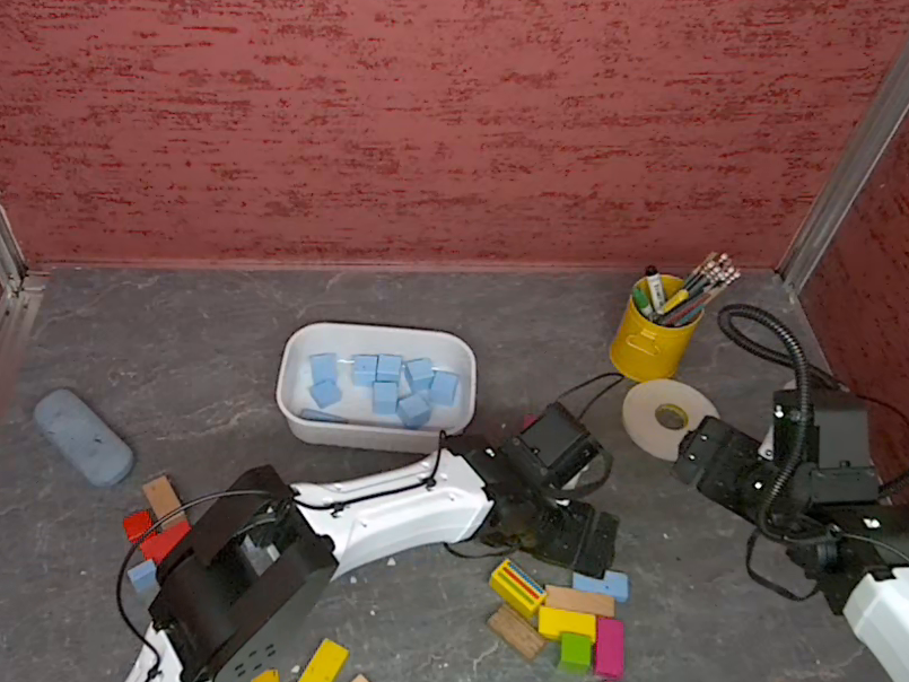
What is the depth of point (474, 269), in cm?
125.5
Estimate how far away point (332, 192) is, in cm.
114.3
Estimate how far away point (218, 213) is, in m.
1.178
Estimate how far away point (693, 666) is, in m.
0.874
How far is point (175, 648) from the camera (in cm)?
56.9
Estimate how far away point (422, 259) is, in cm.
125.7
